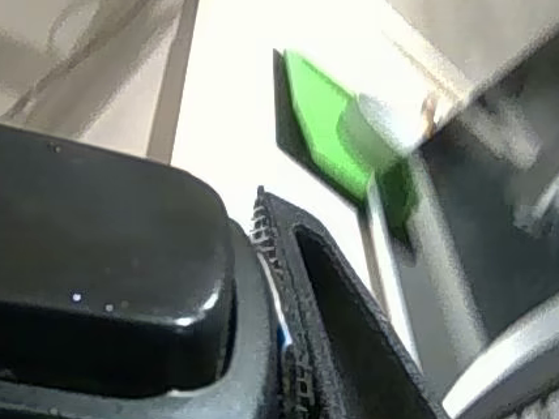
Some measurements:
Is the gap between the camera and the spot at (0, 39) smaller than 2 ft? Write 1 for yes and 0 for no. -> 0
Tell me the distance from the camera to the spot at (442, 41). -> 5.1 ft
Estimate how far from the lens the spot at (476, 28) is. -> 5.0 ft
